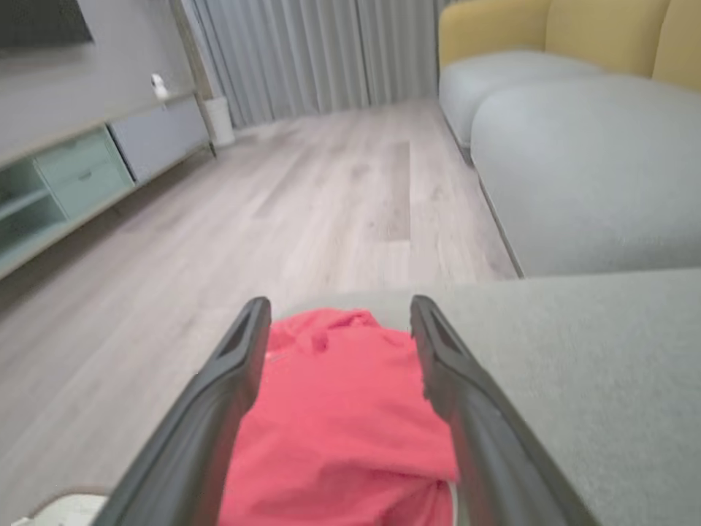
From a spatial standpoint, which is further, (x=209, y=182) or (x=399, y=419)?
(x=209, y=182)

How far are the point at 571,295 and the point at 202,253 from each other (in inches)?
53.12

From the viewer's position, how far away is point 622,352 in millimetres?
293

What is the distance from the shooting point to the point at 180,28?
2628mm

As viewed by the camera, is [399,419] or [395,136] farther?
[395,136]

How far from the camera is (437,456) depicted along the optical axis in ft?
0.67

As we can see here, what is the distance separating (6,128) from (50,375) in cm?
138.0

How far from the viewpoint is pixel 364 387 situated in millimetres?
228

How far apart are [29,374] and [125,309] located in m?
0.32

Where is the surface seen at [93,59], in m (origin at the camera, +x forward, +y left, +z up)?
(2.087, 1.547, 1.229)

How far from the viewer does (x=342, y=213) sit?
152.0 centimetres

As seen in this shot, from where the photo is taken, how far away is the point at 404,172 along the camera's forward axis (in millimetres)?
1797

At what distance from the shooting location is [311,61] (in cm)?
330.4

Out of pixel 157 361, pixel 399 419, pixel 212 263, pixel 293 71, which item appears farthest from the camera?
pixel 293 71

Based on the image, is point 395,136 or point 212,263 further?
point 395,136

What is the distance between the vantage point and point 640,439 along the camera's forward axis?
0.23m

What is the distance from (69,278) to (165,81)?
6.386 ft

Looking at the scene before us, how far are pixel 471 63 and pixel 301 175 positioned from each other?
112.0 centimetres

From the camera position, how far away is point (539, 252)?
2.288ft

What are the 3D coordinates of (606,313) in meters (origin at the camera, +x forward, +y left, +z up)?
(0.338, -0.242, -0.047)

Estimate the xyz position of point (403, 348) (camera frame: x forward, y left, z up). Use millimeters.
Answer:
(288, -43, -69)

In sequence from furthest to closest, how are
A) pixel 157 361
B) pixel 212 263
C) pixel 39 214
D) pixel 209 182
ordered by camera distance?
pixel 209 182 > pixel 39 214 > pixel 212 263 > pixel 157 361

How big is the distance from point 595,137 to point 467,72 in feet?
4.30
